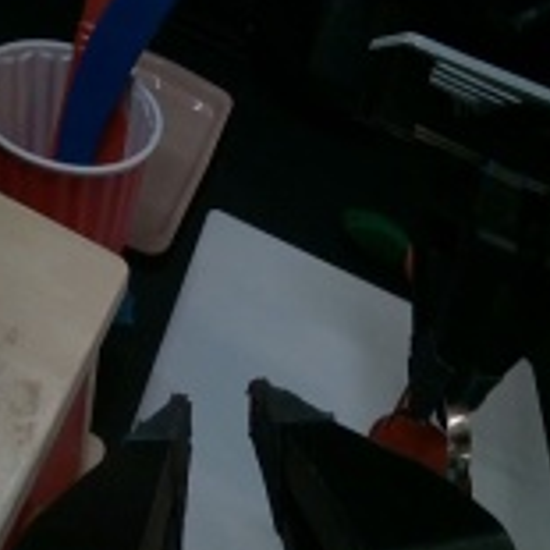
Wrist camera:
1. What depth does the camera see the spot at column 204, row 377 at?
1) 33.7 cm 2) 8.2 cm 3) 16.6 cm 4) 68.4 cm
1
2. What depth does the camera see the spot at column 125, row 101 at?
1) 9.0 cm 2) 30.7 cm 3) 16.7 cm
2
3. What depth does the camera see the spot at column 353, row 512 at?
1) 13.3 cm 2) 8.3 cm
2
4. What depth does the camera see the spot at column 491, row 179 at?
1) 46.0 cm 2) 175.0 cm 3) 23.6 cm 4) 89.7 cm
3
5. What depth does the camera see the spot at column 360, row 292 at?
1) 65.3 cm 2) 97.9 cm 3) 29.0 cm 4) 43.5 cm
4
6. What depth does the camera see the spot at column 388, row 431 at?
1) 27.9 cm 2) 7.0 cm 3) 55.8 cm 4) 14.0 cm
1
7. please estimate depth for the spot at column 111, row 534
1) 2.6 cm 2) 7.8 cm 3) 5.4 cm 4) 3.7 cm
2
